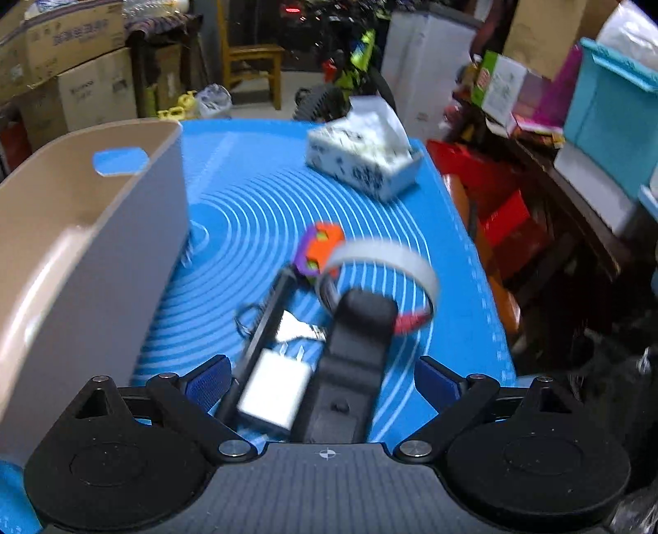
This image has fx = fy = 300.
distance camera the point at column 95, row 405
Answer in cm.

6.8cm

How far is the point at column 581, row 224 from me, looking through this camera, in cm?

45.7cm

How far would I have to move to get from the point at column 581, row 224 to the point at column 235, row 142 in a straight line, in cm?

67.6cm

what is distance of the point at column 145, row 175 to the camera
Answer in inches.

6.7in

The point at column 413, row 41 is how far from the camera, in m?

1.039m

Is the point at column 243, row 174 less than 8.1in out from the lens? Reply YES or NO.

NO

